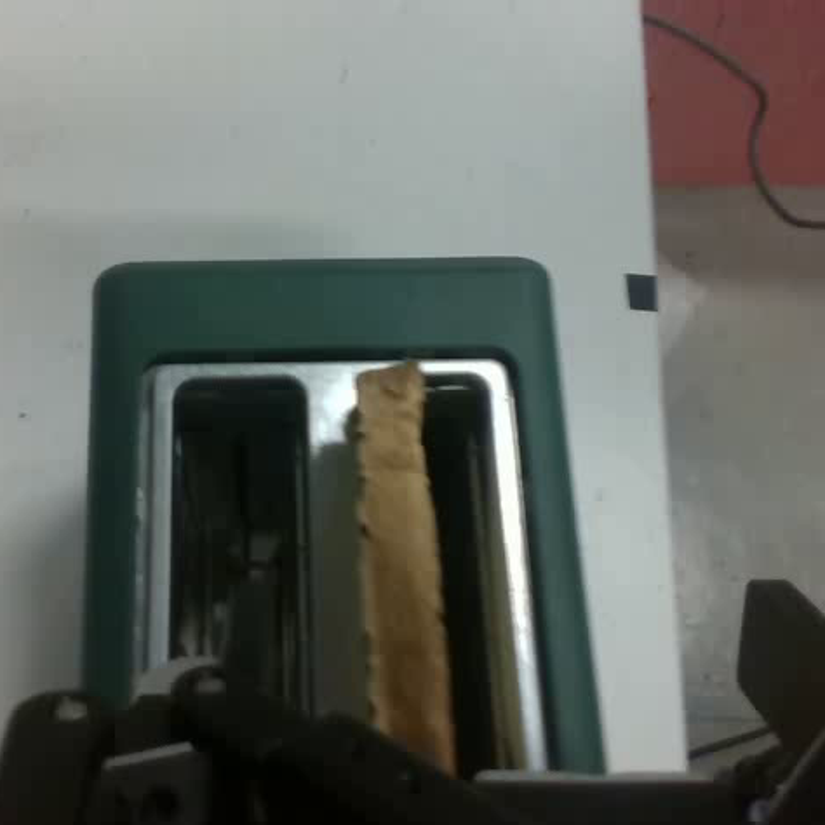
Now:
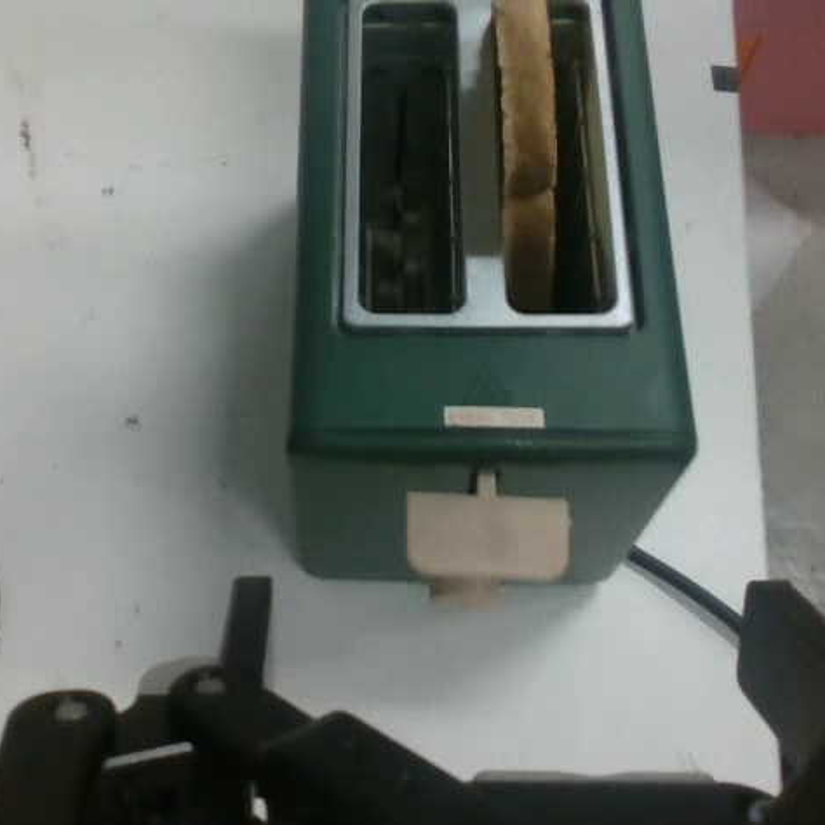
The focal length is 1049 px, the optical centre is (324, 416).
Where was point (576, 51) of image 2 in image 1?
[472, 423]
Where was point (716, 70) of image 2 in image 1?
[631, 279]
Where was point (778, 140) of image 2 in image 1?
[669, 193]
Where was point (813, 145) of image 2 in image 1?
[705, 199]
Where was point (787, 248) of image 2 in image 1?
[682, 312]
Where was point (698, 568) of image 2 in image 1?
out of view
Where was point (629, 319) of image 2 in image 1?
out of view
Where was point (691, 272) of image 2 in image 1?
[609, 558]
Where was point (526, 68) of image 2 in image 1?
[406, 635]
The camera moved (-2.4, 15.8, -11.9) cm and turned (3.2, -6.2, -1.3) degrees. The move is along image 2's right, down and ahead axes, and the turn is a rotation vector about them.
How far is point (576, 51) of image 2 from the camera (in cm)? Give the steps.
In image 1: (472, 423)
Lens distortion: small
With the camera's turn undone = (472, 423) rotated by (-3.2, 6.2, 1.3) degrees = (590, 487)
Disparity in y = 487 - 51 = 436 px
Pixels from centre = 487 - 416 = 71 px
Depth = (focal length * move down - pixels from centre * move ahead) / disparity = (1049 * 15.8 - 71 * (-11.9)) / 436 = (16574.2 - (-844.9)) / 436 = 17419.1 / 436 = 40.0 cm
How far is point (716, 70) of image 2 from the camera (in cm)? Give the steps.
In image 1: (631, 279)
Lens distortion: small
With the camera's turn undone = (631, 279) rotated by (-3.2, 6.2, 1.3) degrees = (759, 343)
Disparity in y = 343 - 70 = 273 px
Pixels from centre = 343 - 416 = -73 px
Depth = (focal length * move down - pixels from centre * move ahead) / disparity = (1049 * 15.8 - (-73) * (-11.9)) / 273 = (16574.2 - 868.7) / 273 = 15705.5 / 273 = 57.5 cm
